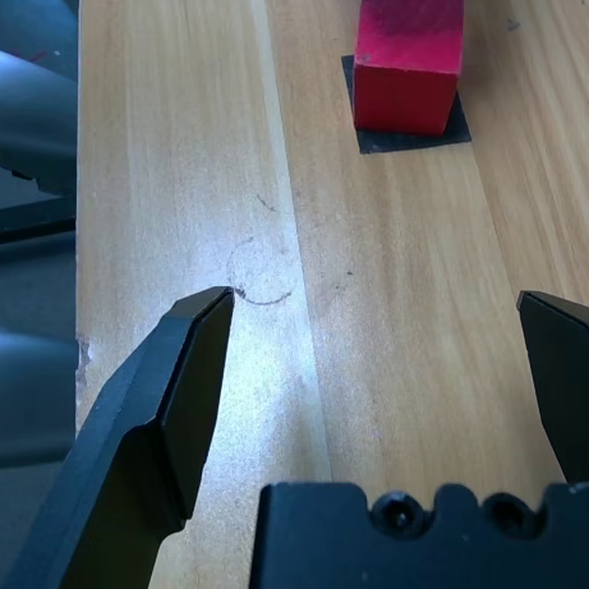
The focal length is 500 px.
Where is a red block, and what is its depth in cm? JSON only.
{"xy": [410, 27], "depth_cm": 19.7}
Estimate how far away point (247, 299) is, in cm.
20.2
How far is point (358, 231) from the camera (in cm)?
21.0
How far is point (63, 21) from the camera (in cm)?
124.7
